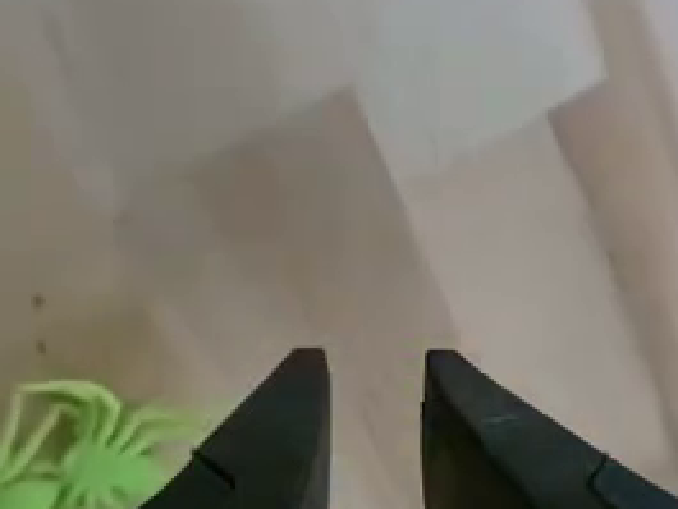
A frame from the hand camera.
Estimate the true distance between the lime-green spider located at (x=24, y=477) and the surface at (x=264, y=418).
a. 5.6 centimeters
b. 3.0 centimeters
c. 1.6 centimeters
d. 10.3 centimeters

a

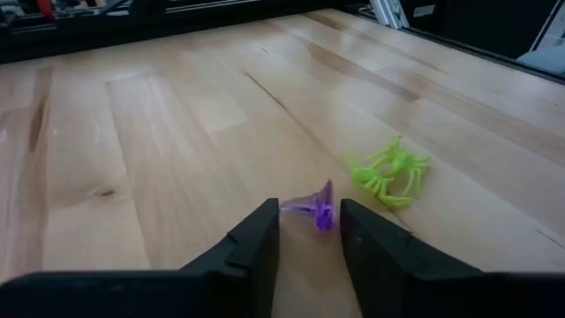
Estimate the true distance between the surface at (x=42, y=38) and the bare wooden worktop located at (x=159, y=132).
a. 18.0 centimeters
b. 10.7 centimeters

a

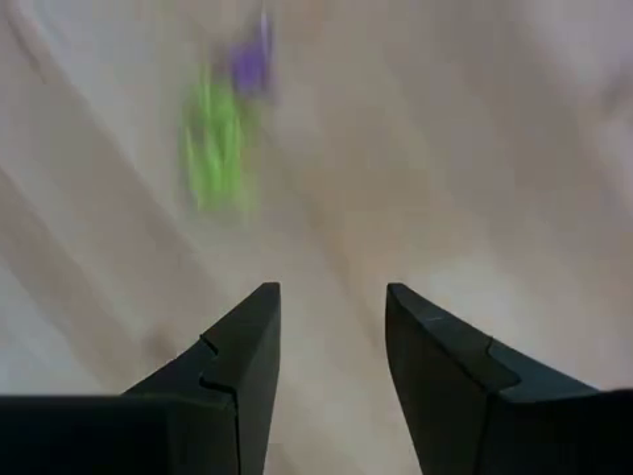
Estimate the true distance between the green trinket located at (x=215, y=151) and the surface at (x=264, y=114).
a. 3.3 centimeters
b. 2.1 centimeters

b

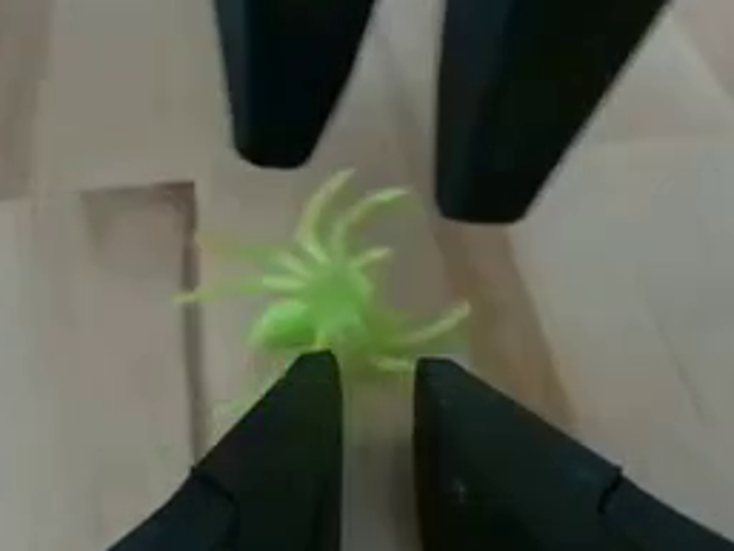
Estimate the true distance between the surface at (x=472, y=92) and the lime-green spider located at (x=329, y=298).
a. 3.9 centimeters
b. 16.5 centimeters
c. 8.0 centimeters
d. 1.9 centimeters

a

